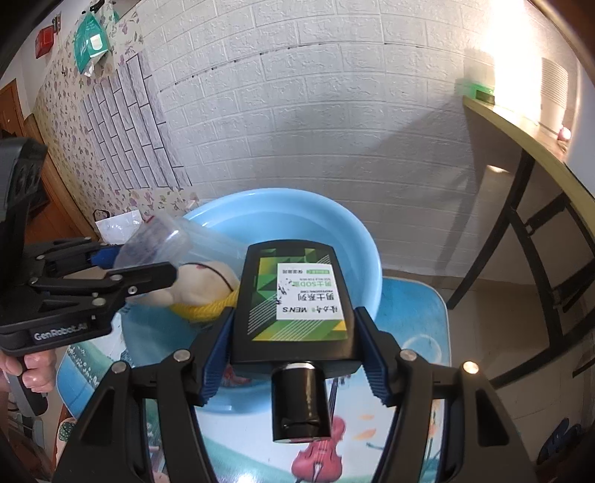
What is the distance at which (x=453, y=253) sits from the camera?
68.3cm

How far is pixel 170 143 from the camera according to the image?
0.68 metres

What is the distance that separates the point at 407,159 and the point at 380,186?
119 mm

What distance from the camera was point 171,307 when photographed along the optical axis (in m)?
0.19

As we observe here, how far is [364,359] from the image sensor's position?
0.298ft

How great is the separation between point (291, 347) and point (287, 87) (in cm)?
58.7

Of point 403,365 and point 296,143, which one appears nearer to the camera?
point 403,365

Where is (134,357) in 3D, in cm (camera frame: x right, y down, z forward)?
(-13.1, 8.7, 13.7)

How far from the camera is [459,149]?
44.0 centimetres

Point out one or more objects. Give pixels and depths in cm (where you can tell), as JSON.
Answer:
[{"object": "clear bottle", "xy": [160, 238]}, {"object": "plush toy", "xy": [197, 290], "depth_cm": 18.8}, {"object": "black bottle", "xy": [294, 297], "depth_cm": 11.6}, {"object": "basin", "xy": [335, 223], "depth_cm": 23.9}]

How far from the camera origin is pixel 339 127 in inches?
20.39

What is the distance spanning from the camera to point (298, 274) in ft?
0.43

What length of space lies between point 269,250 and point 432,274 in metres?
0.86

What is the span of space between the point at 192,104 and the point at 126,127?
407 mm

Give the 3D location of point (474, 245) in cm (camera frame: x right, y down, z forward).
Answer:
(63.2, -1.5, 62.8)

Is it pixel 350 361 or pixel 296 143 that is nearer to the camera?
pixel 350 361

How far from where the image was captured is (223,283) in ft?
0.69

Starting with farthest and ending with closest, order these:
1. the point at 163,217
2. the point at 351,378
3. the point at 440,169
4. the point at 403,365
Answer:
the point at 440,169 → the point at 351,378 → the point at 163,217 → the point at 403,365
